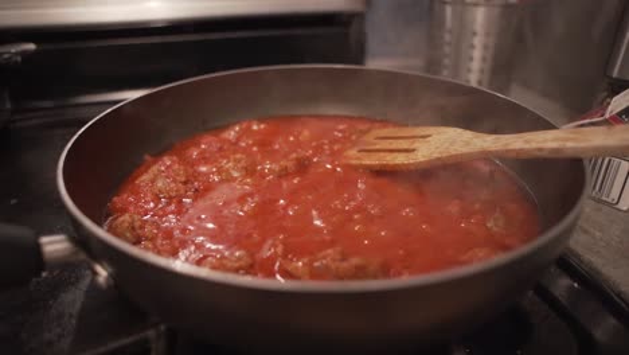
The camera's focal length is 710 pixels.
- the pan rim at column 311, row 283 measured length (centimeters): 27.5
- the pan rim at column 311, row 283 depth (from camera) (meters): 0.381
